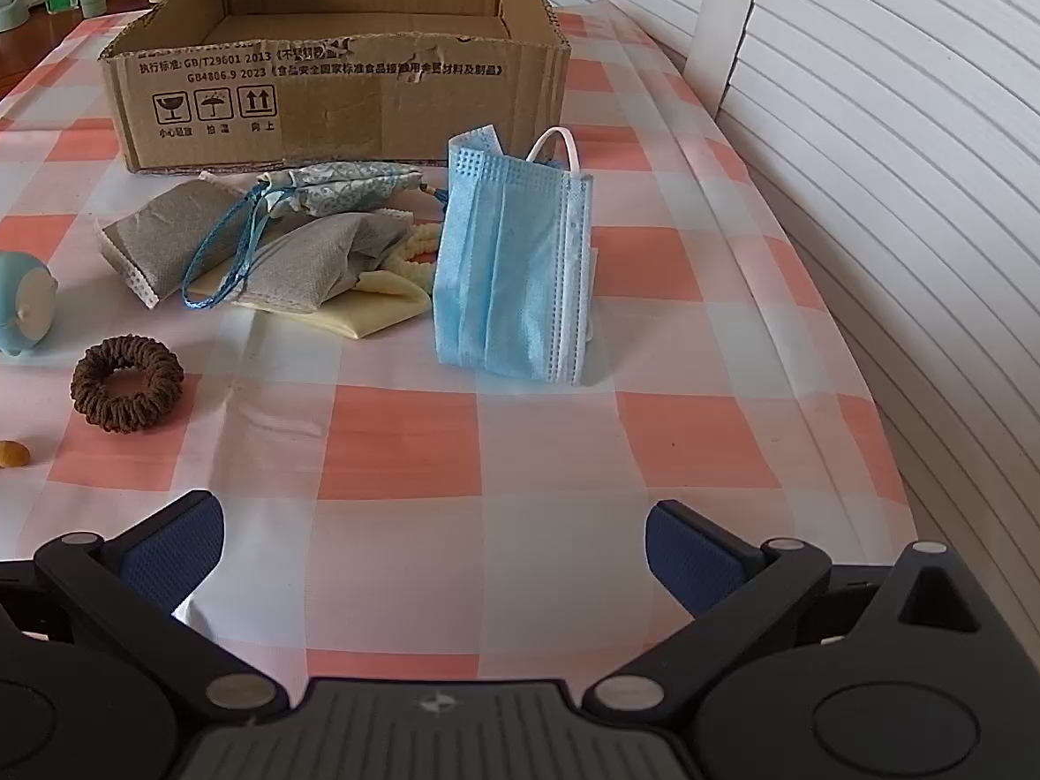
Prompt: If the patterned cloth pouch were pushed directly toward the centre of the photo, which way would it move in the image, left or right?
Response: right

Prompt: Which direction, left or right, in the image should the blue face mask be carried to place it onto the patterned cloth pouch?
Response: left

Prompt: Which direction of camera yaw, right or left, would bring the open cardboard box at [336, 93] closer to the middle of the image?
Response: left

